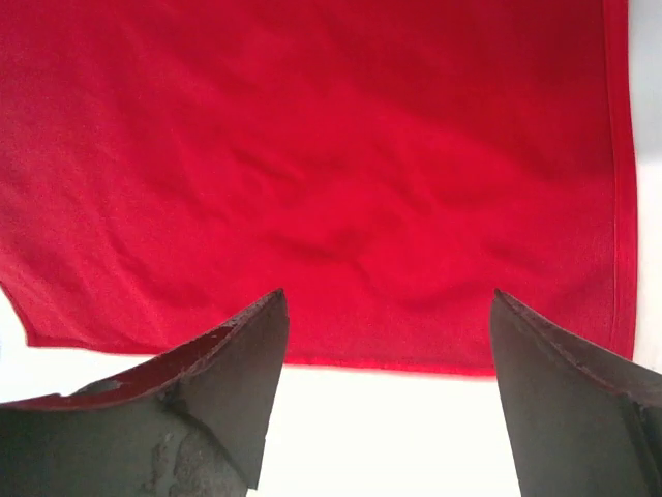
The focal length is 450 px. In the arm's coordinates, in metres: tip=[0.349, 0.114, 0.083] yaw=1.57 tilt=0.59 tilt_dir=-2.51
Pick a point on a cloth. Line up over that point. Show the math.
Cloth: pixel (362, 154)
Where the gripper would land: (441, 230)
Error right in the picture ≈ -0.038 m
Error up in the picture ≈ 0.032 m
Picture right, in the arm's axes = (cos(yaw), sin(yaw)) = (cos(1.57), sin(1.57)) = (0.001, 1.000)
Picture up, in the arm's axes = (-sin(yaw), cos(yaw)) = (-1.000, 0.001)
Move = error right × picture right + error up × picture up = -0.038 × (0.001, 1.000) + 0.032 × (-1.000, 0.001) = (-0.032, -0.038) m
New position = tip + move = (0.349, 0.114) + (-0.032, -0.038) = (0.317, 0.076) m
Distance to move = √((-0.032)² + (-0.038)²) = 0.050 m
Already lined up (within 0.02 m)? 0.050 ≥ 0.02, so no
